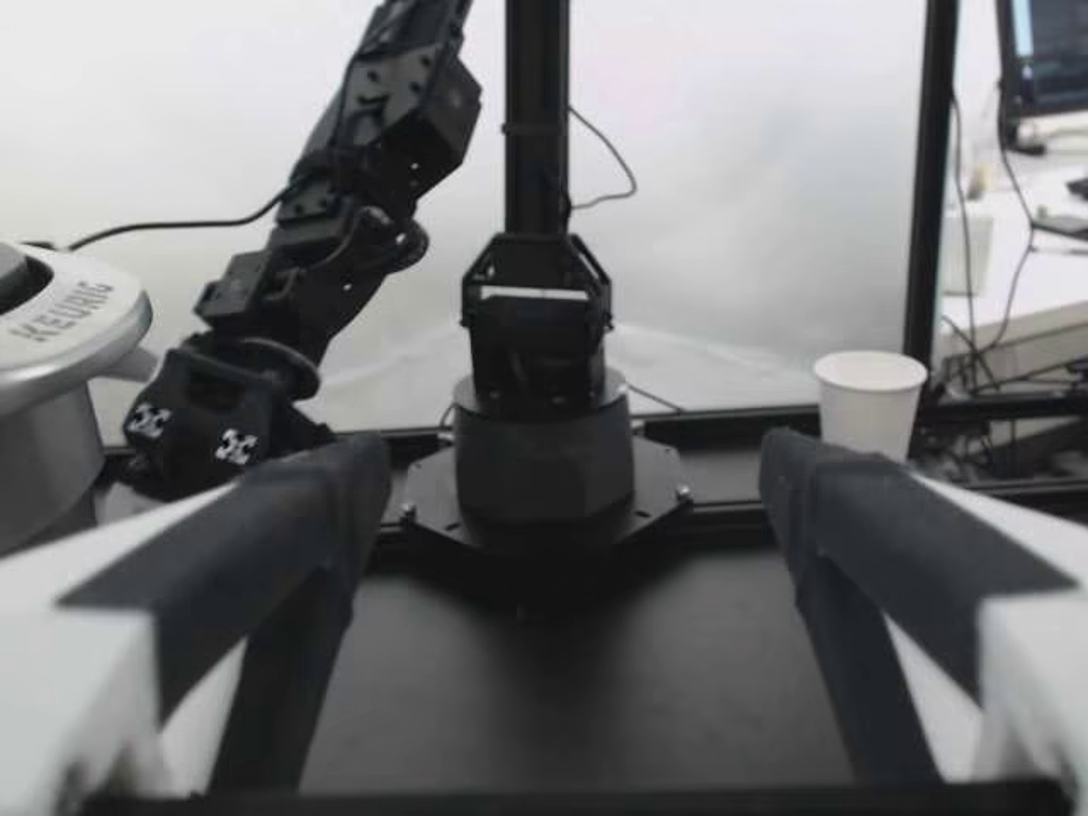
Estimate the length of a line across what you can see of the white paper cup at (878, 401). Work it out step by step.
True size: about 6.7 cm
Endpoints: (818, 387), (915, 411)
Apparent size = sqrt((915 - 818)^2 + (411 - 387)^2) = 100 px
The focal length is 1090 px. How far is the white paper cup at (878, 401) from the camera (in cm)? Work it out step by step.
Distance = focal length * true size / apparent size = 1090 * 6.7 / 100 = 73.0 cm
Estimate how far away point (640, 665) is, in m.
0.575
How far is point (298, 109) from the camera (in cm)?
90.3
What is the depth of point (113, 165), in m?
0.897
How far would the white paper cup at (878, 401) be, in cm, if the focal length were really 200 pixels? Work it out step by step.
Distance = focal length * true size / apparent size = 200 * 6.7 / 100 = 13.4 cm
